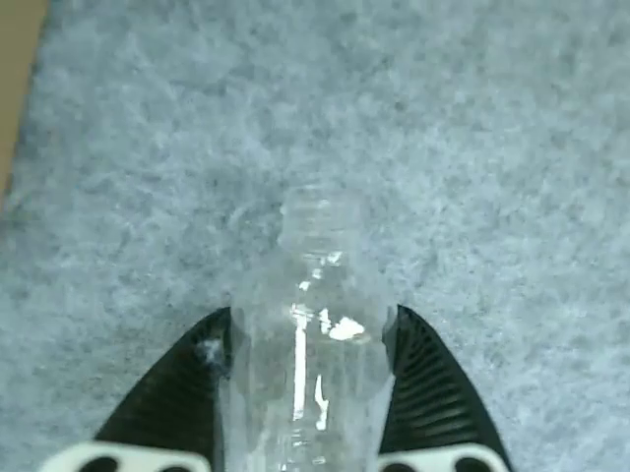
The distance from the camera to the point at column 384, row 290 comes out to 12.5 centimetres.
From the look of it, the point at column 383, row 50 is 10.8 centimetres from the camera.
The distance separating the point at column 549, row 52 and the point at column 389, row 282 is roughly 7.1 centimetres.
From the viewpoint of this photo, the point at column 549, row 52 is 10.9 centimetres away.
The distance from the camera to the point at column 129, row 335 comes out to 13.1 centimetres.
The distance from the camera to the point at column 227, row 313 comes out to 11.8 centimetres.
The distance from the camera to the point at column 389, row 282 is 12.6 centimetres.
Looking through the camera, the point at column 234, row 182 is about 11.7 centimetres away.
